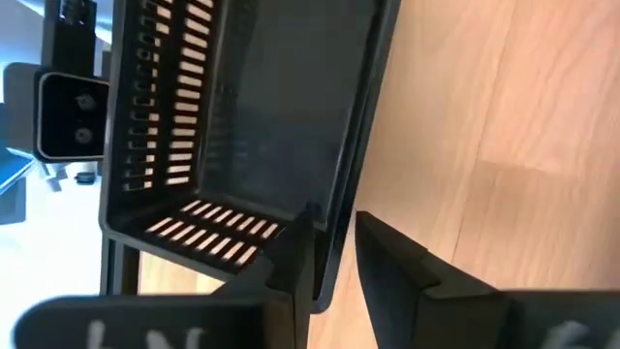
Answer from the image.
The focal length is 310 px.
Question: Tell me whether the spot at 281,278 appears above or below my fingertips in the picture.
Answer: Below.

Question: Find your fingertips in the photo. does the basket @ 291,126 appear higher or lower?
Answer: Higher.

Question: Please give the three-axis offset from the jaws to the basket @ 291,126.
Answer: 2.0cm to the left, 2.1cm up, 6.2cm forward.

